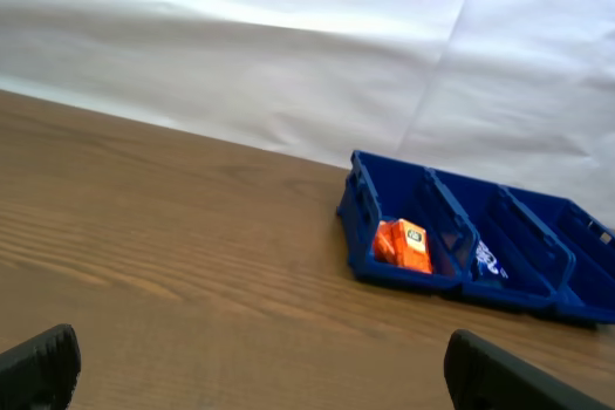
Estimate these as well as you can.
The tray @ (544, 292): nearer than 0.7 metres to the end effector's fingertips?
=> Yes
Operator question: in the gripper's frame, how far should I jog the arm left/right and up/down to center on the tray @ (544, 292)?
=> 0.271 metres to the right and 0.163 metres down
